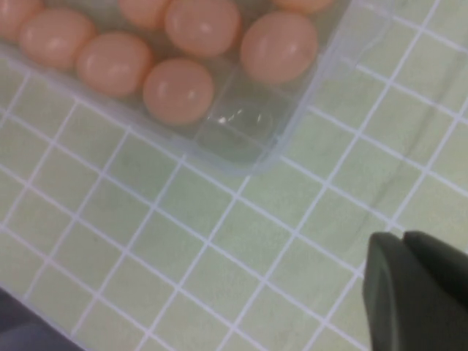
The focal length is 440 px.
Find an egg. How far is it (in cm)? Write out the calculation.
Location: (280, 44)
Edge pixels: (241, 47), (317, 47)
Span in pixels = 317 - 241 = 76 px
True span: about 4.8 cm
Distance from the camera = focal length * true span / span in pixels = 440 * 4.8 / 76 = 27.8 cm
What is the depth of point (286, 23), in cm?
27.2
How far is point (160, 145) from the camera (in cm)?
32.5
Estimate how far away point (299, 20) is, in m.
0.27
